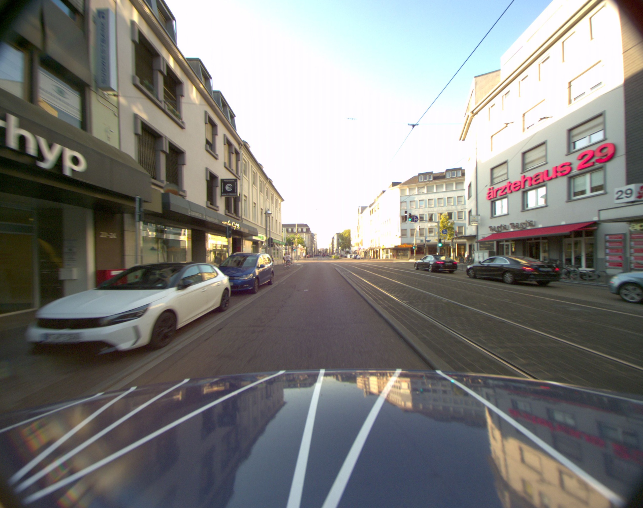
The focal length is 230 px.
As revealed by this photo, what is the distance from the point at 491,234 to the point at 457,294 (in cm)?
1756

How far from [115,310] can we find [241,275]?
5.28m

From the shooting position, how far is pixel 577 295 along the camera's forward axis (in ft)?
29.0

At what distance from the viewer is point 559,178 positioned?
1539 cm

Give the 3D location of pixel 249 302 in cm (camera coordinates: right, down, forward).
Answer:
(-268, 170, 825)

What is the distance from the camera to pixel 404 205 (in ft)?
164

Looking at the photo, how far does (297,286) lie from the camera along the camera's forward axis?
12176 millimetres

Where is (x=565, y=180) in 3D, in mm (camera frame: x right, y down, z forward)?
(16131, -5010, 14974)

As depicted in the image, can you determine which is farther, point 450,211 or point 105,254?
point 450,211

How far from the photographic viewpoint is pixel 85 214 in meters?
6.68

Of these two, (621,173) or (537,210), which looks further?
(537,210)

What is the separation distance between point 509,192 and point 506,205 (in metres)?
1.26

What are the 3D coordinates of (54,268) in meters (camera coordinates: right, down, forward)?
(-7.78, 0.34, 6.55)

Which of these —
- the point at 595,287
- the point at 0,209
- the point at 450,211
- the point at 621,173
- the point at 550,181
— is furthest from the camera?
the point at 450,211

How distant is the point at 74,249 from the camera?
6631mm

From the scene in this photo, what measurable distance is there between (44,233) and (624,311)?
16.7 metres

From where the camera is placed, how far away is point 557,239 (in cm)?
1557

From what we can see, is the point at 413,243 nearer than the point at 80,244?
No

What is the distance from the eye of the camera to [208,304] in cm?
548

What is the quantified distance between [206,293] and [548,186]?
2254 cm

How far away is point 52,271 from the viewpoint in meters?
6.71

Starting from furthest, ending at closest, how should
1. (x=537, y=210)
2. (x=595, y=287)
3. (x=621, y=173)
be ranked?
(x=537, y=210) → (x=621, y=173) → (x=595, y=287)

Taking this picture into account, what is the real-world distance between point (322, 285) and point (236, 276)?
193 inches
